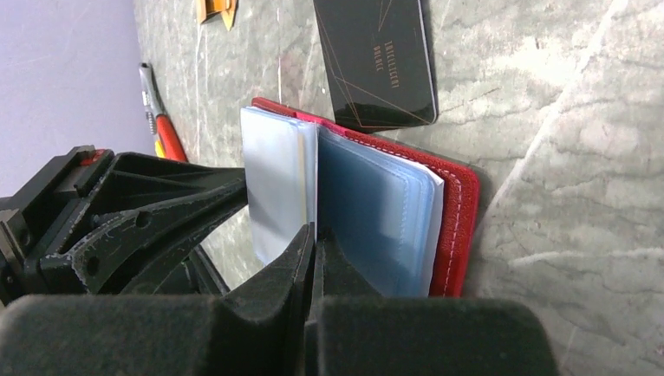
1. Which is closer to where the photo was taken from, pixel column 29, row 248 or pixel column 551, row 158?
pixel column 551, row 158
2. Looking at this photo, is the black card at column 379, row 49 or pixel column 315, row 35 farther from where the picture was taken?
pixel column 315, row 35
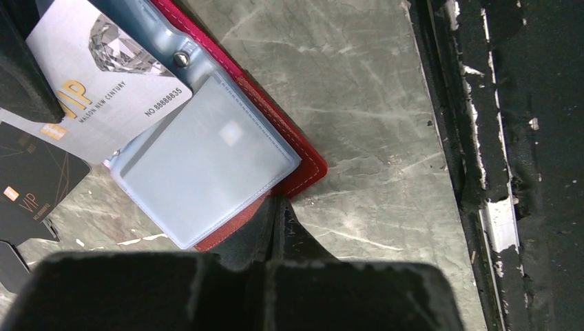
3. Which is closer to where the photo was taken from, the black card at column 30, row 179 or pixel column 84, row 78?
pixel column 84, row 78
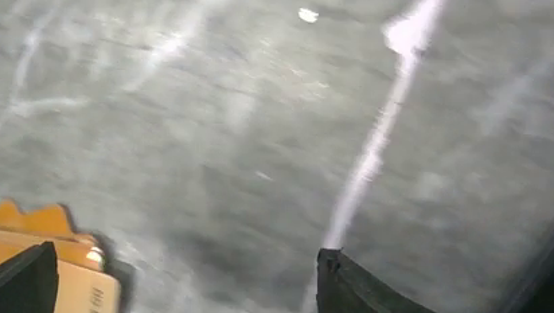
4. Which is closer to where the photo was taken from, pixel column 86, row 267 or pixel column 538, row 305?
pixel column 538, row 305
